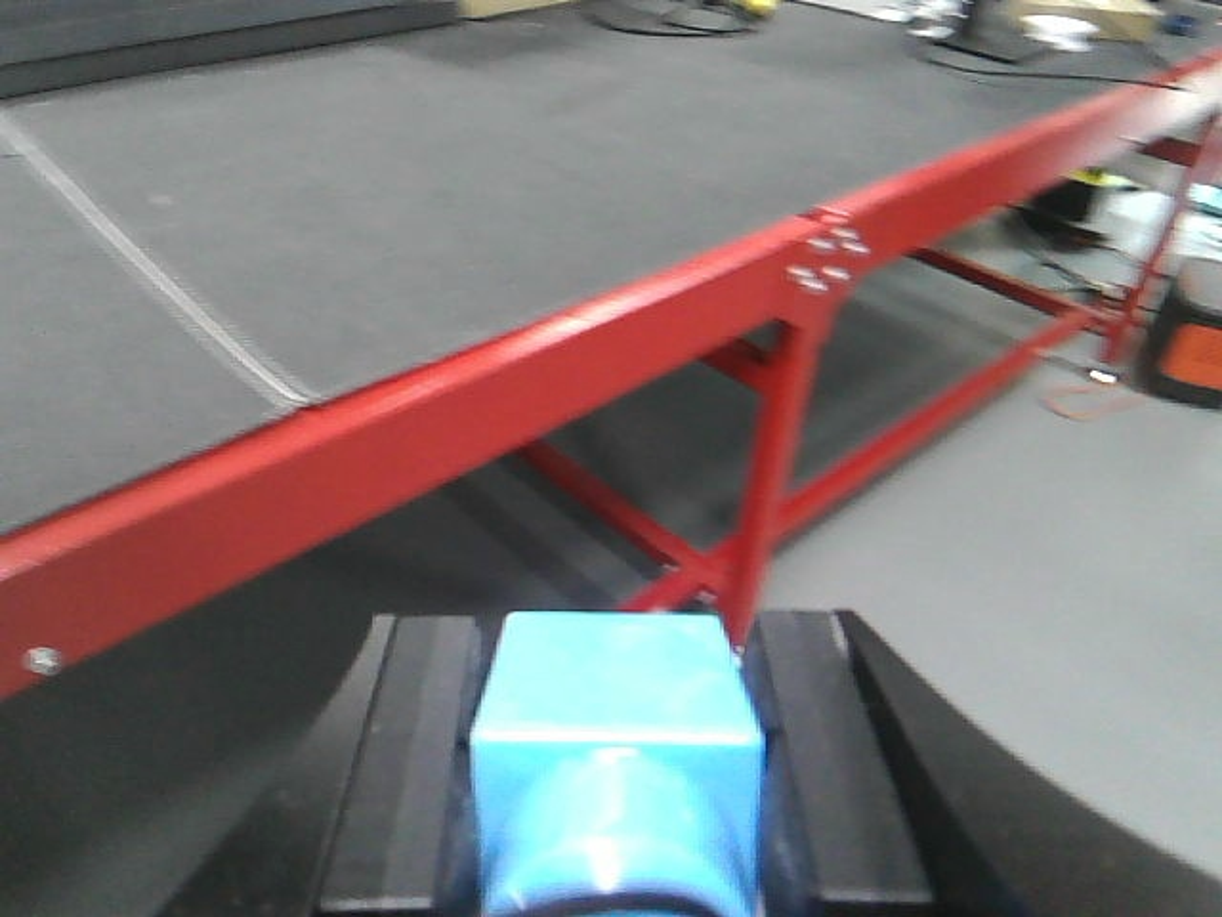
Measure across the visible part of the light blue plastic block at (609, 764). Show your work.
True size ~ 2.9 cm
Edges: (472, 764), (762, 764)
Size in the image = 762 - 472 = 290 px
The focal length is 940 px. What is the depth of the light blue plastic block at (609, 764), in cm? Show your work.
Distance from the camera = focal length * true size / size in the image = 940 * 2.9 / 290 = 9.4 cm
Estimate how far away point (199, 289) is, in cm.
84.1
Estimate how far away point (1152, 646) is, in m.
1.558
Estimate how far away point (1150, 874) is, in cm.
6.9
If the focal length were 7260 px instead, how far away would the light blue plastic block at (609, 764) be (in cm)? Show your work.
Distance from the camera = focal length * true size / size in the image = 7260 * 2.9 / 290 = 72.6 cm
